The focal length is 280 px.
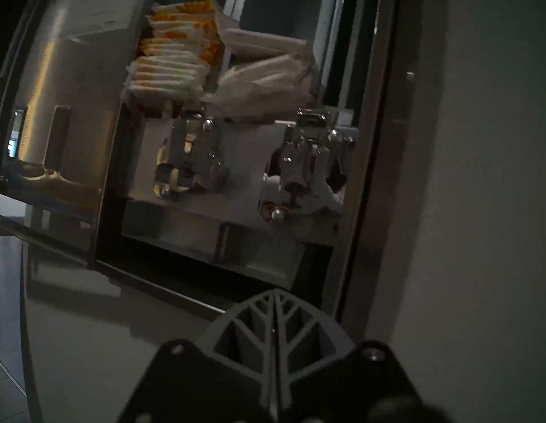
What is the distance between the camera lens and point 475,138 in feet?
0.73

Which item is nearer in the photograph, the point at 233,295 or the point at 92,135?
the point at 233,295

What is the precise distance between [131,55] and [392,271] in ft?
1.22

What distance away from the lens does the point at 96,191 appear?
0.33 metres

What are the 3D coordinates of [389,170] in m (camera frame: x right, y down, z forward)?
(0.105, -0.038, 0.244)

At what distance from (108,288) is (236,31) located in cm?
36.7

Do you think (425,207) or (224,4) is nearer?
(425,207)

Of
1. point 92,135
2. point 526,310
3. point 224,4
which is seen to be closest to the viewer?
point 526,310

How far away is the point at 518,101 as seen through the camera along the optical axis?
209 millimetres

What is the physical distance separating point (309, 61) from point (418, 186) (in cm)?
15.1

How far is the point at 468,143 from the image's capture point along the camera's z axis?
0.738 feet

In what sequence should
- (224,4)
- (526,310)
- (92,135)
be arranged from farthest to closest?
1. (92,135)
2. (224,4)
3. (526,310)

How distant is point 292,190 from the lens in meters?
0.22

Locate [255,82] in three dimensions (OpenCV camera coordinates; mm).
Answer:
(-16, -120, 252)

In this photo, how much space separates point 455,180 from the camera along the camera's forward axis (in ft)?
0.75

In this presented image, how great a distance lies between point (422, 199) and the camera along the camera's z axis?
23.7cm

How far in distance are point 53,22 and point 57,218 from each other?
337mm

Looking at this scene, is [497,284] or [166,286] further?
[166,286]

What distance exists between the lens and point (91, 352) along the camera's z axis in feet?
1.26

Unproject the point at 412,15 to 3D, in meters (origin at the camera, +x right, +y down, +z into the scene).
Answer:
(0.136, -0.194, 0.242)

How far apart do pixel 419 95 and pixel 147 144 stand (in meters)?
0.29

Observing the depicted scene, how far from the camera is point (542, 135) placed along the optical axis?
0.20m

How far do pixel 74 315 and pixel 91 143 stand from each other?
0.904 feet
